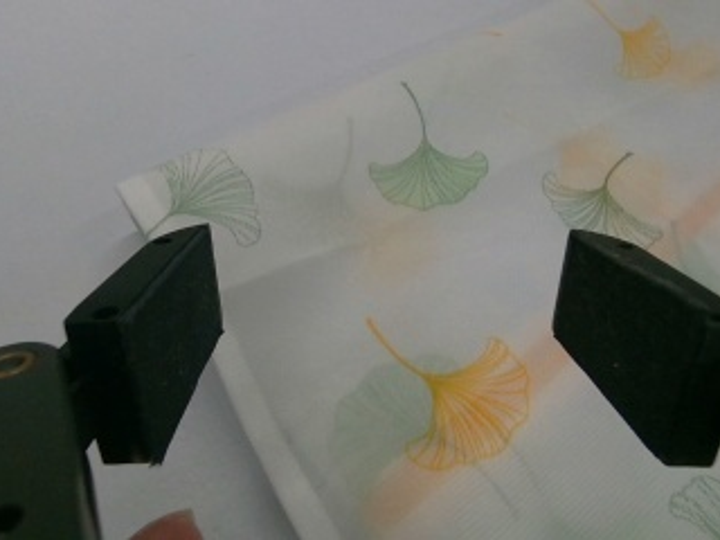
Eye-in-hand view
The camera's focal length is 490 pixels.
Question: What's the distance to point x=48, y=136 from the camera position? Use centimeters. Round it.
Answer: 23 cm

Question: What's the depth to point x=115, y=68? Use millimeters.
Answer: 264 mm

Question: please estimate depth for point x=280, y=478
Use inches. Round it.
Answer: 6 in

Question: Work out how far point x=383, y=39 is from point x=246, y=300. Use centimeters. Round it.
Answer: 20 cm

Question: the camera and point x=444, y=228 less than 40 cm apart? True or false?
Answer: true

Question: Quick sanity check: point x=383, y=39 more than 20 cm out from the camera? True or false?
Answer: true

